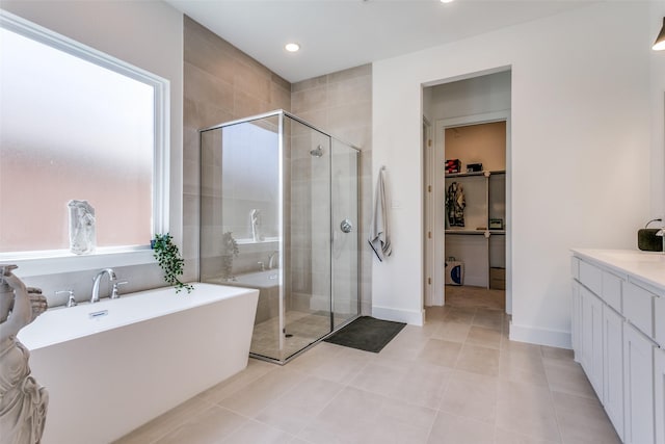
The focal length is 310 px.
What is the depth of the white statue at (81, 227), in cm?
213.9
